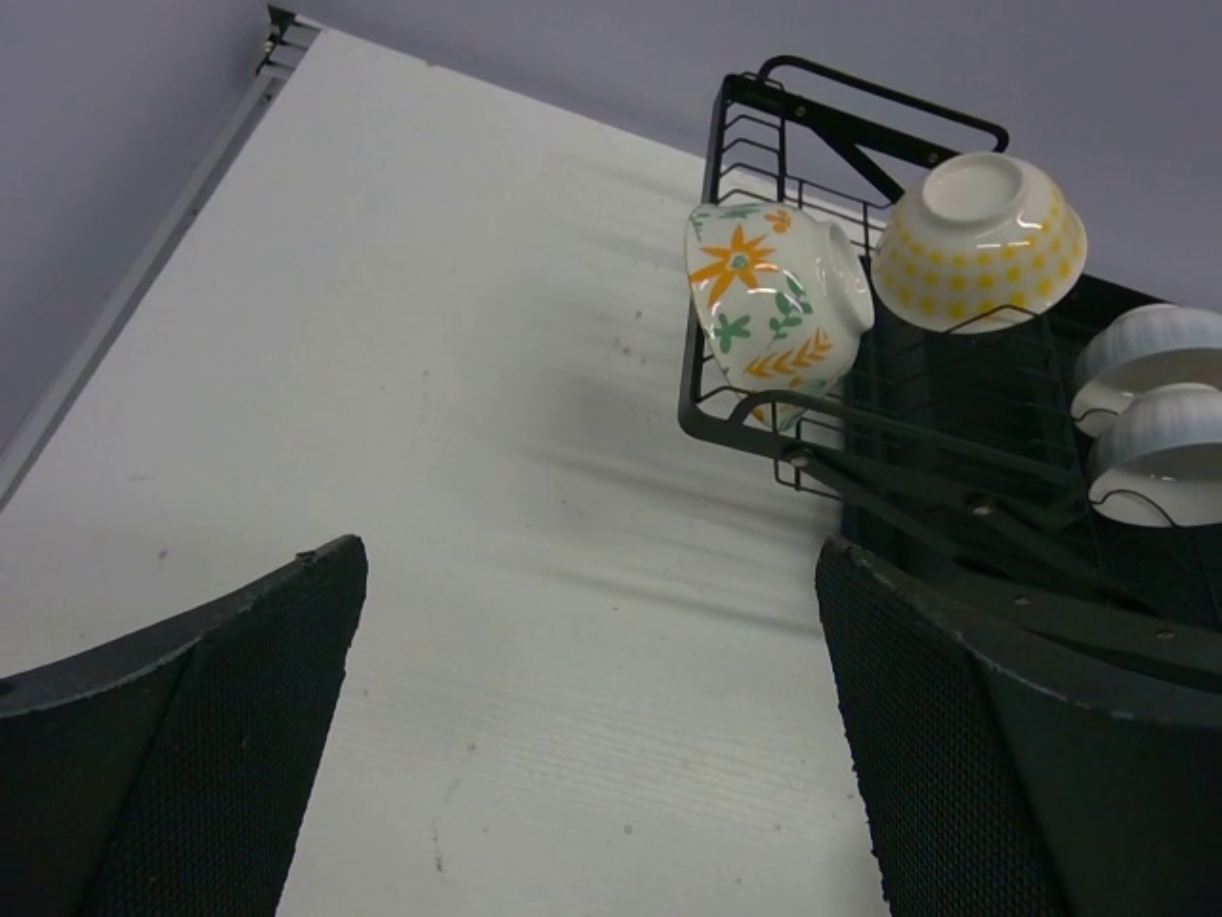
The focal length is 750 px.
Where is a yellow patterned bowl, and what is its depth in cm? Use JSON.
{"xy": [982, 239], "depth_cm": 40.4}
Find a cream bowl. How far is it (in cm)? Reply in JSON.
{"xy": [1156, 467], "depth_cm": 49.4}
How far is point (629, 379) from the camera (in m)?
0.527
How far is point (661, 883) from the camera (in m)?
0.381
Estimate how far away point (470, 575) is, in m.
0.432
